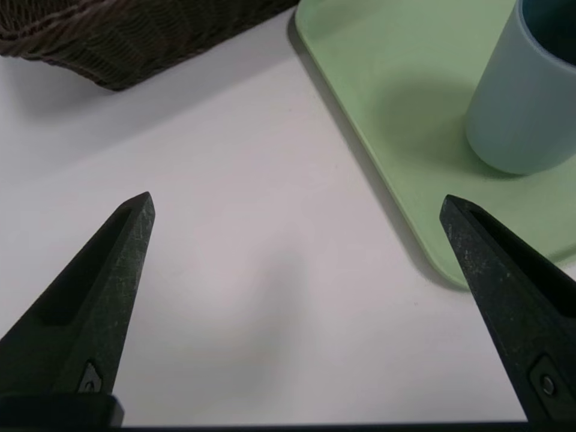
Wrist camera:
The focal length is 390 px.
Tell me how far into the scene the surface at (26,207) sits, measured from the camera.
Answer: 30.3 cm.
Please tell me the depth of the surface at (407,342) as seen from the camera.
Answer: 23.1 cm.
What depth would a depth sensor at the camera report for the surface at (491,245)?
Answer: 9.9 cm.
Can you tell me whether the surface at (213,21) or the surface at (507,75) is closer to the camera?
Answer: The surface at (507,75).
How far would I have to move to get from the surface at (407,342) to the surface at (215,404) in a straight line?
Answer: 12.2 cm.
